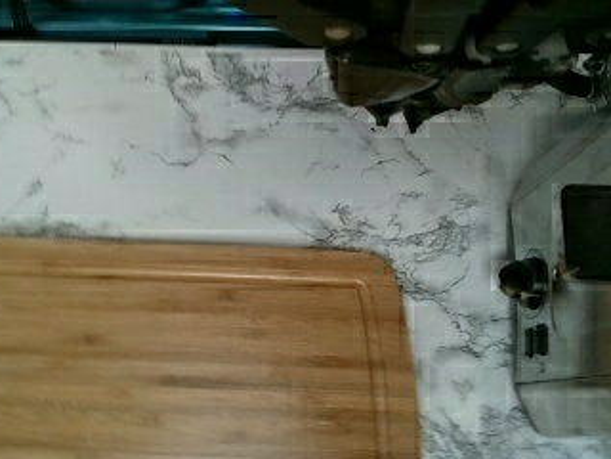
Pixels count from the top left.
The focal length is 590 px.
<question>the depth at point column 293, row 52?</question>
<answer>~42.4 centimeters.</answer>
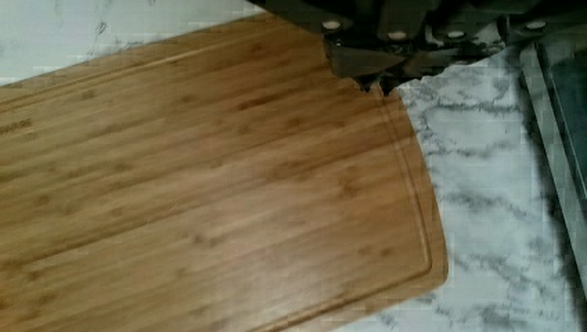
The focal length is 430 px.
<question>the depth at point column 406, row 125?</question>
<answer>~41.0 centimeters.</answer>
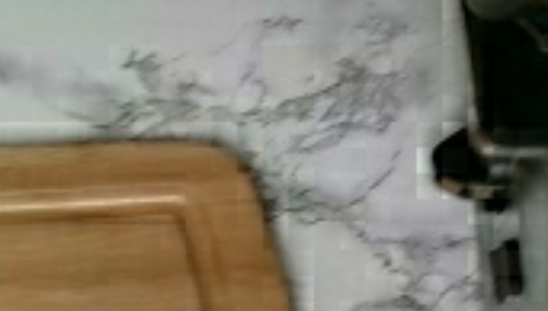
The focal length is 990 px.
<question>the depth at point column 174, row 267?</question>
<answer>~30.8 centimeters.</answer>
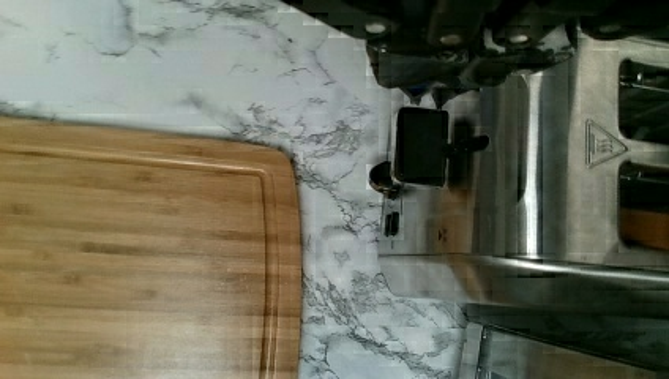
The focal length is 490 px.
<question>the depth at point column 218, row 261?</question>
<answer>~34.6 centimeters.</answer>
